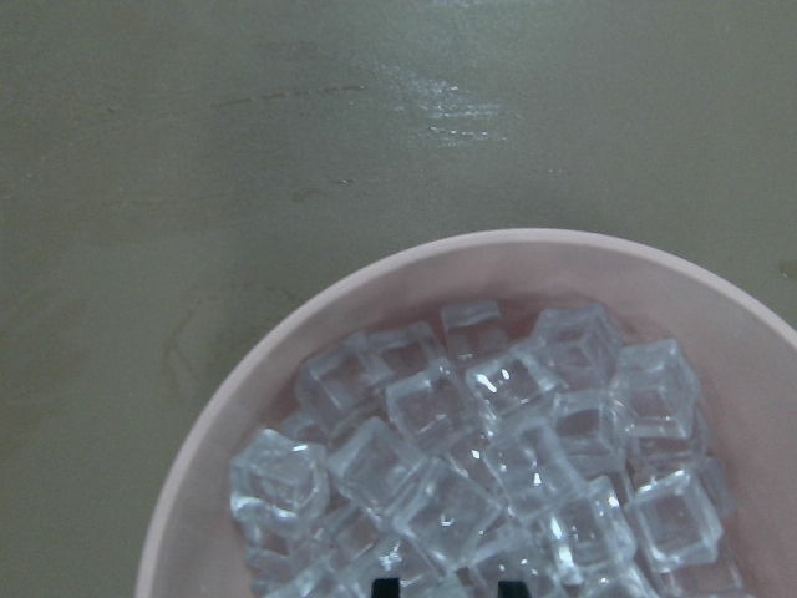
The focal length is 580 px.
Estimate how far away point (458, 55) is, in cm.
27.2
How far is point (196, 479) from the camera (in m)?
0.184
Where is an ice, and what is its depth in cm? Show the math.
Position in the image: (278, 476)
Opposite edges: (231, 485), (328, 485)
Apparent size = 328 - 231 = 97 px
True size ~ 3.4 cm
Distance = focal length * true size / apparent size = 580 * 3.4 / 97 = 20.3 cm
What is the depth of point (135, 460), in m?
0.248
